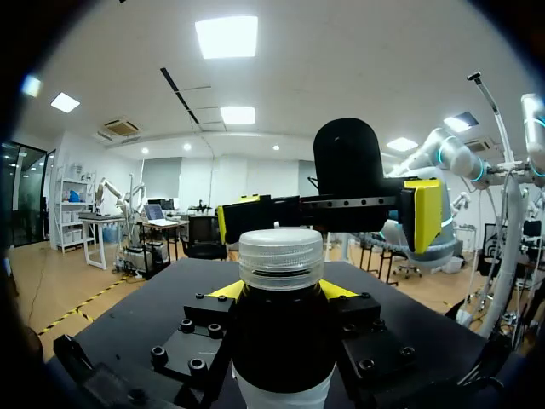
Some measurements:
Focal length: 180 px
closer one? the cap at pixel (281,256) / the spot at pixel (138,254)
the cap at pixel (281,256)
